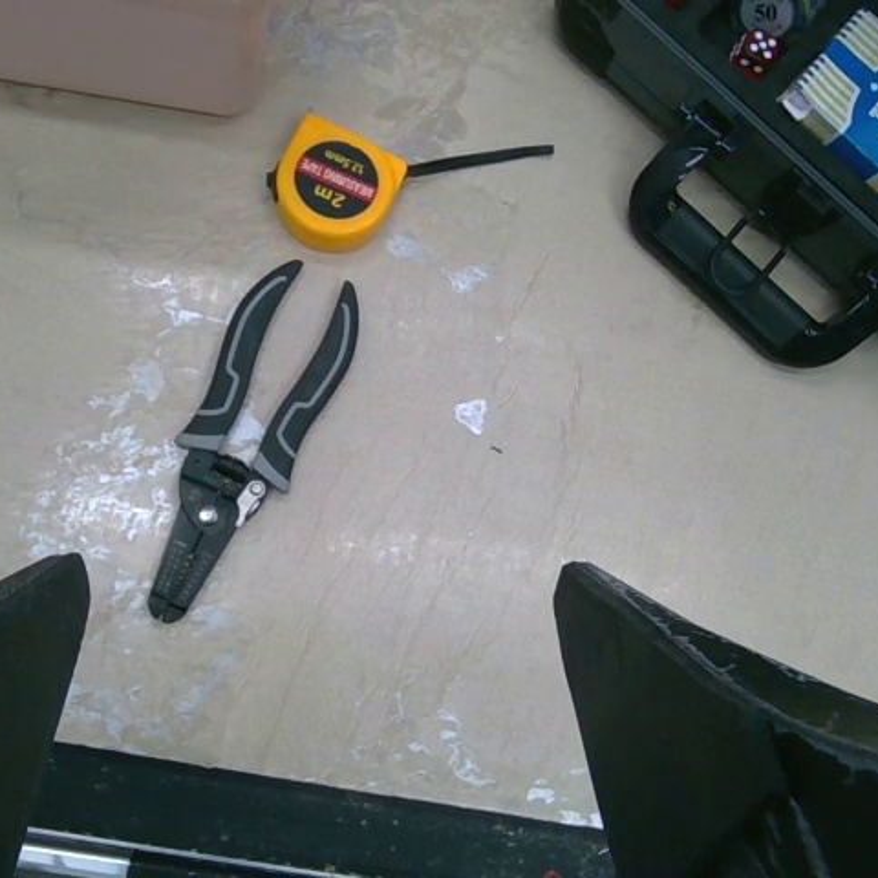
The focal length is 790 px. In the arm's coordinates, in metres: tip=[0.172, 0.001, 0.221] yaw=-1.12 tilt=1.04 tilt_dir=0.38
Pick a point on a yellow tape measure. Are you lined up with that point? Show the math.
Yellow tape measure: at (335, 178)
Where the gripper would land if lowered vertically: (278, 587)
Error right in the picture ≈ 0.021 m
Error up in the picture ≈ 0.191 m
Picture right, in the arm's axes = (cos(yaw), sin(yaw)) = (cos(-1.12), sin(-1.12)) = (0.436, -0.900)
Picture up, in the arm's axes = (-sin(yaw), cos(yaw)) = (0.900, 0.436)
Move = error right · picture right + error up · picture up = 0.021 · (0.436, -0.900) + 0.191 · (0.900, 0.436) = (0.181, 0.064) m
Target = tip + move = (0.172, 0.001) + (0.181, 0.064) = (0.353, 0.065) m
Length of the move = √(0.181² + 0.064²) = 0.192 m
Lined up (within 0.02 m)? 0.192 ≥ 0.02, so no
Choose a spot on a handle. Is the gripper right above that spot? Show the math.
Handle: at (308, 397)
Where the gripper would land if lowered vertically: (278, 587)
Error right in the picture ≈ 0.011 m
Error up in the picture ≈ 0.086 m
Picture right, in the arm's axes = (cos(yaw), sin(yaw)) = (cos(-1.12), sin(-1.12)) = (0.436, -0.900)
Picture up, in the arm's axes = (-sin(yaw), cos(yaw)) = (0.900, 0.436)
Move = error right · picture right + error up · picture up = 0.011 · (0.436, -0.900) + 0.086 · (0.900, 0.436) = (0.082, 0.028) m
Target = tip + move = (0.172, 0.001) + (0.082, 0.028) = (0.254, 0.029) m
Length of the move = √(0.082² + 0.028²) = 0.087 m
Lined up (within 0.02 m)? 0.087 ≥ 0.02, so no
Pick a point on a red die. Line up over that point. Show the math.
Red die: at (756, 50)
Where the gripper would land if lowered vertically: (278, 587)
Error right in the picture ≈ 0.228 m
Error up in the picture ≈ 0.263 m
Picture right, in the arm's axes = (cos(yaw), sin(yaw)) = (cos(-1.12), sin(-1.12)) = (0.436, -0.900)
Picture up, in the arm's axes = (-sin(yaw), cos(yaw)) = (0.900, 0.436)
Move = error right · picture right + error up · picture up = 0.228 · (0.436, -0.900) + 0.263 · (0.900, 0.436) = (0.336, -0.091) m
Target = tip + move = (0.172, 0.001) + (0.336, -0.091) = (0.508, -0.090) m
Length of the move = √(0.336² + (-0.091)²) = 0.348 m
Lined up before moving (within 0.02 m)? 0.348 ≥ 0.02, so no
